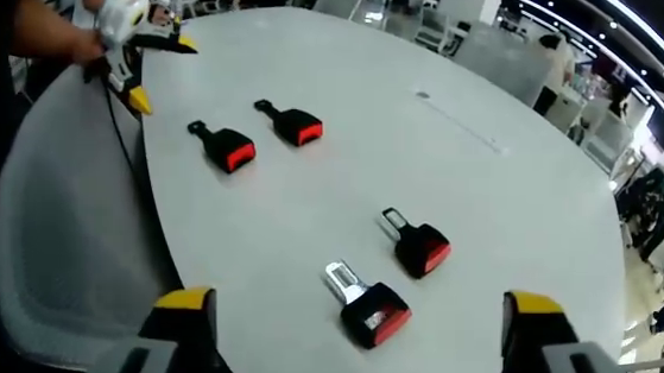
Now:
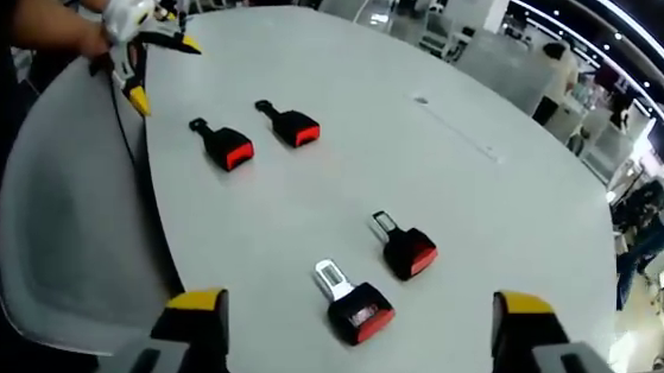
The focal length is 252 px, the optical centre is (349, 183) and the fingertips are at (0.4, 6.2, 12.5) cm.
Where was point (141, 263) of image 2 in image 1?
[142, 268]
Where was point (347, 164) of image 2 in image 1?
[352, 161]
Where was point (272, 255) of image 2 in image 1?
[279, 258]
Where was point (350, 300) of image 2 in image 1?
[364, 302]
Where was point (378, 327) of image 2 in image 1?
[394, 328]
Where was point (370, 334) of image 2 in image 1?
[386, 336]
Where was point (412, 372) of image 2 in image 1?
out of view
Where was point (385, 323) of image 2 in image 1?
[402, 324]
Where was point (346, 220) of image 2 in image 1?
[354, 219]
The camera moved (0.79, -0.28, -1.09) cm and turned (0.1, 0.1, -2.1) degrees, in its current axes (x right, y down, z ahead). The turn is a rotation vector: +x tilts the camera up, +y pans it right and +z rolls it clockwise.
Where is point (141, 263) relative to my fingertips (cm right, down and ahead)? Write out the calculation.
Match in image 1: (142, 268)
Lens distortion: too large to triangulate
Depth: about 17.9 cm
Right of the camera: about -20.9 cm
Down from the camera: about 8.0 cm
Offset = (right, down, depth) - fingertips = (-20.9, 8.0, 17.9) - (0.4, 6.2, 12.5) = (-21.3, 1.8, 5.4) cm
Between the fingers? no
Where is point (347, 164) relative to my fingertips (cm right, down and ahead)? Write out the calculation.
Match in image 1: (352, 161)
Lens distortion: small
With the camera's turn undone = (352, 161) rotated by (-0.1, -0.1, 2.1) degrees = (352, 162)
Shift in x = 352 - 347 = 5 px, too small to triangulate
Depth: about 37.4 cm
Right of the camera = (x - centre x) * depth / focal length = (347 - 349) * 37.4 / 252 = -0.3 cm
Down from the camera = (y - centre y) * depth / focal length = (164 - 183) * 37.4 / 252 = -2.8 cm
Offset = (right, down, depth) - fingertips = (-0.3, -2.8, 37.4) - (0.4, 6.2, 12.5) = (-0.7, -9.0, 24.9) cm
Between the fingers? no
